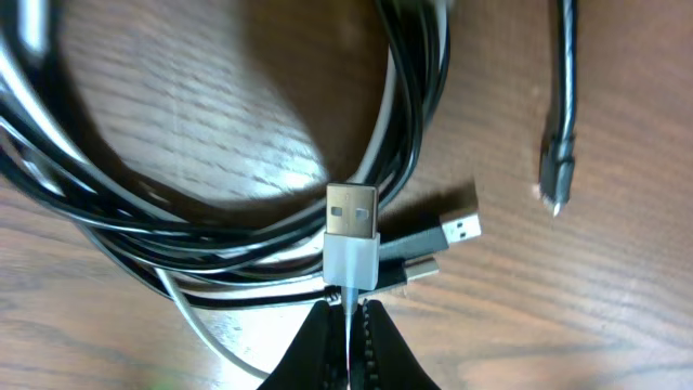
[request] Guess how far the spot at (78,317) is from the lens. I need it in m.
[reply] 0.140 m.
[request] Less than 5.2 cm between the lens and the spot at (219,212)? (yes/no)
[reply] No.
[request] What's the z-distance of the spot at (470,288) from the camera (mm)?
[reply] 150 mm.
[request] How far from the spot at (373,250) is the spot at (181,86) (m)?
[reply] 0.069 m.
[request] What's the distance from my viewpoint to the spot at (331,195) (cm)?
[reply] 8.0 cm.
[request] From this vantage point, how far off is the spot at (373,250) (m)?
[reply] 0.081 m.
